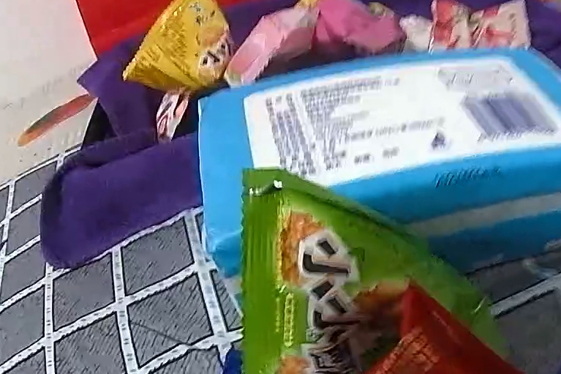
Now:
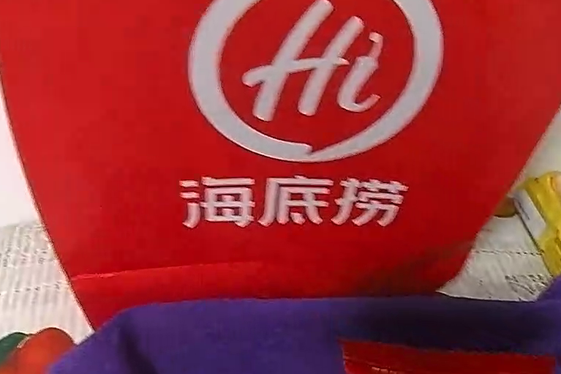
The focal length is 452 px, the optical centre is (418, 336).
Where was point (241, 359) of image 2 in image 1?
hidden
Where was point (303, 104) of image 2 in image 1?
out of view
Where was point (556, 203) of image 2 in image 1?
out of view
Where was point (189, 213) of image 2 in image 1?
out of view
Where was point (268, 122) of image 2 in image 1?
out of view
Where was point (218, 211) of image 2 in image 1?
out of view
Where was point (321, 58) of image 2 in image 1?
out of view
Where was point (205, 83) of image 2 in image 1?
out of view
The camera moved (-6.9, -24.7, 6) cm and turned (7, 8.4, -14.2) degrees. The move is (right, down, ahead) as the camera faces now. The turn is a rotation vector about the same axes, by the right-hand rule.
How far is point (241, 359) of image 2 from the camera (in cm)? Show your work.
Match in image 1: hidden, so can't triangulate
Depth ≈ 20.6 cm
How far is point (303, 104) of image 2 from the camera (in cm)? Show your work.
Match in image 1: out of view, so can't triangulate
Depth ≈ 13.7 cm
